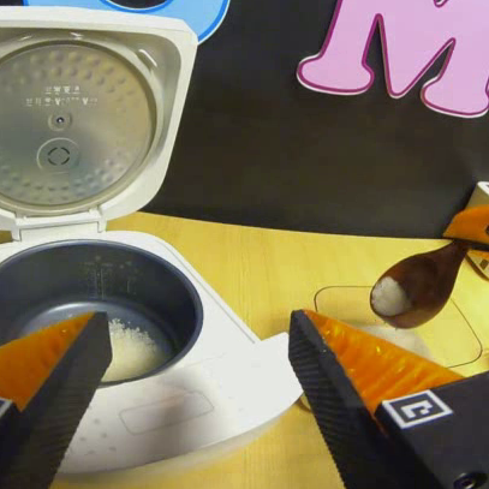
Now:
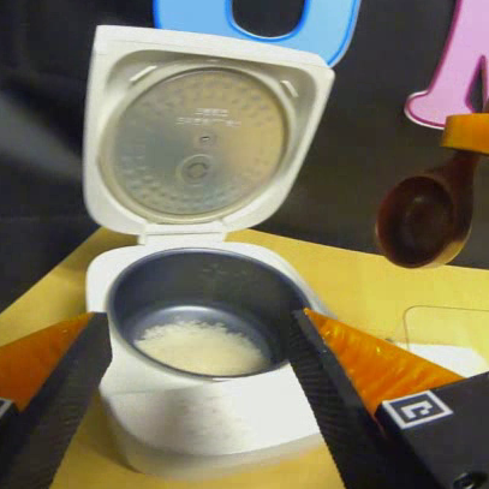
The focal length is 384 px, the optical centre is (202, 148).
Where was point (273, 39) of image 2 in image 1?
[143, 9]
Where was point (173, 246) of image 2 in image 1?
[48, 240]
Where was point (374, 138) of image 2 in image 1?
[268, 110]
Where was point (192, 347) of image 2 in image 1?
hidden
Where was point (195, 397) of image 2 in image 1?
hidden
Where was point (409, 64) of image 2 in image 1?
[297, 28]
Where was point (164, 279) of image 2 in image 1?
[45, 275]
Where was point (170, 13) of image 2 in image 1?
out of view
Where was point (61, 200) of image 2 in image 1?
out of view
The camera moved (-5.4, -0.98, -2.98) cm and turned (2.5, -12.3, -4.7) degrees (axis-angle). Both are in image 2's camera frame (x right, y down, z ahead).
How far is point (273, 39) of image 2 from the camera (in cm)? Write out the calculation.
In image 1: (143, 9)
Lens distortion: too large to triangulate
Depth ~ 50.0 cm
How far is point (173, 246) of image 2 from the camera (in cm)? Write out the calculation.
In image 1: (48, 240)
Lens distortion: too large to triangulate
Depth ~ 41.1 cm
